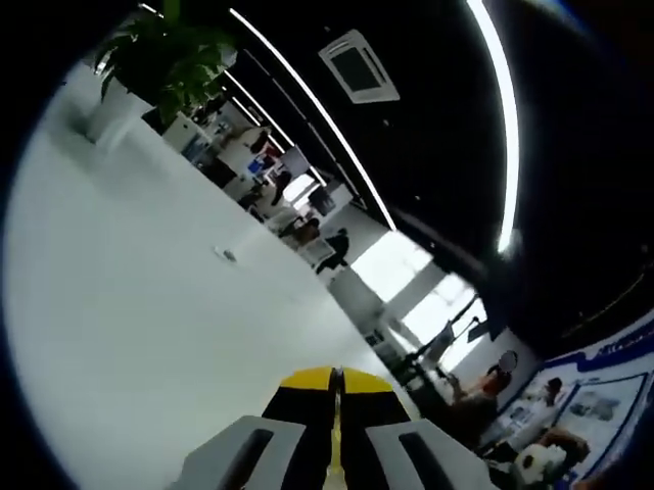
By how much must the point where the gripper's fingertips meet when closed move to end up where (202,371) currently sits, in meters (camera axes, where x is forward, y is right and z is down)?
(0.055, -0.142, 0.060)

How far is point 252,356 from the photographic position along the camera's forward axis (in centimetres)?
27.3

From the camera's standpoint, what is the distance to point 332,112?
319.3 centimetres

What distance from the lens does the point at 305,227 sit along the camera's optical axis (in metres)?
3.369

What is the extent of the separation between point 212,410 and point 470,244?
411.0 cm

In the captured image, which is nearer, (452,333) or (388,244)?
(452,333)

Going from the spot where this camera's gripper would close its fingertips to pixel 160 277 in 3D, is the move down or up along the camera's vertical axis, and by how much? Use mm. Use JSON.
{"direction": "up", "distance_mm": 38}

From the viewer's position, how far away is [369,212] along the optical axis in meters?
6.540

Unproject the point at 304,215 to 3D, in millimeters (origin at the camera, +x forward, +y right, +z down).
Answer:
(3689, -595, -911)

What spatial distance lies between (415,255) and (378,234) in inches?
51.77

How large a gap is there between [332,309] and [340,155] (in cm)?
497.7

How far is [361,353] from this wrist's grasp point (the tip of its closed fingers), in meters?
0.647

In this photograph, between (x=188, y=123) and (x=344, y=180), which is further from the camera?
(x=344, y=180)

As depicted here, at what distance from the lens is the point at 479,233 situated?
2875 millimetres

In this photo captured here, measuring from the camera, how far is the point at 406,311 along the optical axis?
473.4 cm

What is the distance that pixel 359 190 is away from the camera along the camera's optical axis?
597.6 cm

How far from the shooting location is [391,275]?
17.545 feet

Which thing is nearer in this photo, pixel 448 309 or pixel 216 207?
pixel 216 207

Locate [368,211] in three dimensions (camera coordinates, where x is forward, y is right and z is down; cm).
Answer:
(660.5, 95.3, -176.2)

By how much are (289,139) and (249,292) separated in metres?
7.078

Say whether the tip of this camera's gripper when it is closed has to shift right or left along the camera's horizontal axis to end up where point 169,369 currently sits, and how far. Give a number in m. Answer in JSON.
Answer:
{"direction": "left", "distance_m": 0.158}

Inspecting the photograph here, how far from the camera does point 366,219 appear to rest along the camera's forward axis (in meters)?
6.536

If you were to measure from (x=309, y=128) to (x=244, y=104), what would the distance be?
7.496 feet

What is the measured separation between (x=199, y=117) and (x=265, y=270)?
3715mm

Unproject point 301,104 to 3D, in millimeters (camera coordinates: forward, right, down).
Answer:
(3760, -804, -3643)

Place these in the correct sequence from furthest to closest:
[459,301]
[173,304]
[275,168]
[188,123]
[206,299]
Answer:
1. [459,301]
2. [275,168]
3. [188,123]
4. [206,299]
5. [173,304]

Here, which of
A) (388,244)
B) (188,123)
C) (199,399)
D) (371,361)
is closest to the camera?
(199,399)
